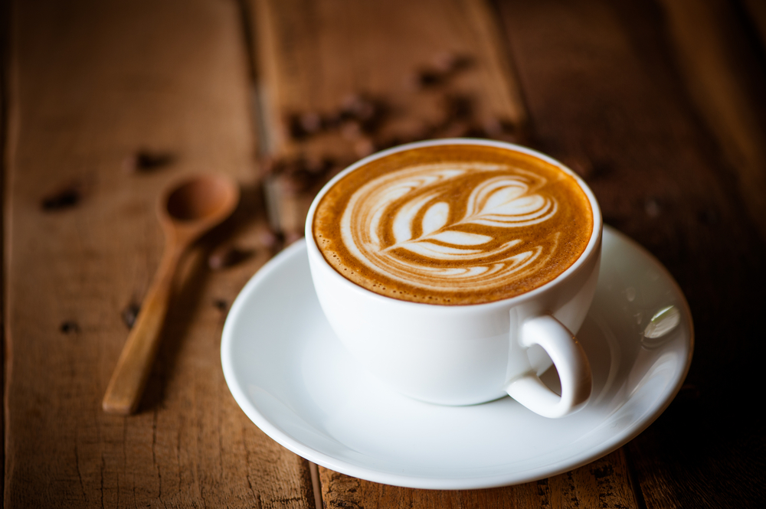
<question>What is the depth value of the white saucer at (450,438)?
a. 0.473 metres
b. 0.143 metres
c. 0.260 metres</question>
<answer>c</answer>
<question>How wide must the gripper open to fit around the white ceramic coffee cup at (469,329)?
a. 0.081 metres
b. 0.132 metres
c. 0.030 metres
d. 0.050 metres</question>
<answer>a</answer>
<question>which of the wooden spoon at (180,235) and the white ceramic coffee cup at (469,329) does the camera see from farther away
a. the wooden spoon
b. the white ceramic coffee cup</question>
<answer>a</answer>
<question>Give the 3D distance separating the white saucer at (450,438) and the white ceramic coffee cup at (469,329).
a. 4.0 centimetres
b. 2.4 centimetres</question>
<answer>a</answer>
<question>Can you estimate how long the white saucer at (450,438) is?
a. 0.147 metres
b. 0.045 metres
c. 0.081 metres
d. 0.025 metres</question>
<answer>a</answer>
